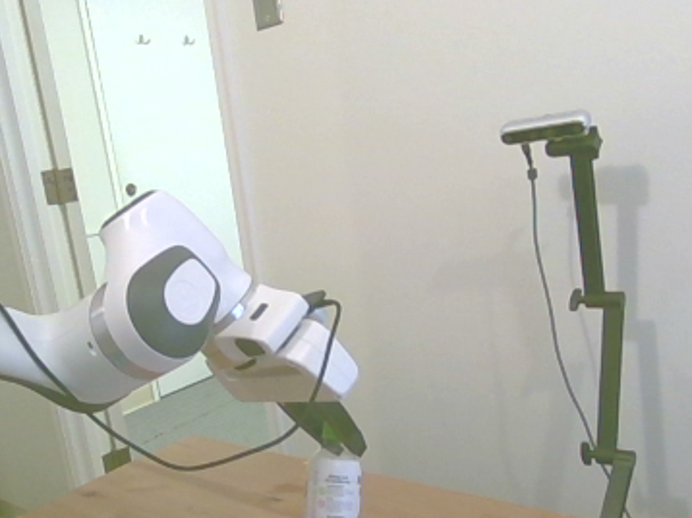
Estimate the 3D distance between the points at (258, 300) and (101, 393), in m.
0.17
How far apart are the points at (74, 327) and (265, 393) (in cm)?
22.6
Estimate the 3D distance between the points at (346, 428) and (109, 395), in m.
0.25
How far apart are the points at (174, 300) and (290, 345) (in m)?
0.12
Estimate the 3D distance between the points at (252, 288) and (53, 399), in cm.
21.0
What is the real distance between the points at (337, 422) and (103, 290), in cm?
28.1
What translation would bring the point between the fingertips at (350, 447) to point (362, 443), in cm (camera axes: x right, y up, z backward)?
1.1, 0.6, 1.7
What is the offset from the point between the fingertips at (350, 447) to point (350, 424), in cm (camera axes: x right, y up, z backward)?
-0.2, 2.8, 3.0
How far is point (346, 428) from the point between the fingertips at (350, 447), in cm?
4.2
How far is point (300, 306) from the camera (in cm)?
70.5
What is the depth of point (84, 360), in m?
0.66
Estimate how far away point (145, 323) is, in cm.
61.5
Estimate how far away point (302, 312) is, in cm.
70.5
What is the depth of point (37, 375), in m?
0.67
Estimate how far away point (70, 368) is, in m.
0.67
